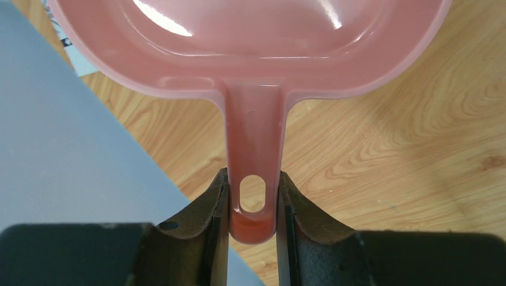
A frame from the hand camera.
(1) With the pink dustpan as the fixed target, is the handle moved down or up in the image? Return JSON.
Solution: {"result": "up"}
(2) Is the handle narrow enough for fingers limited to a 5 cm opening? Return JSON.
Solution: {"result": true}
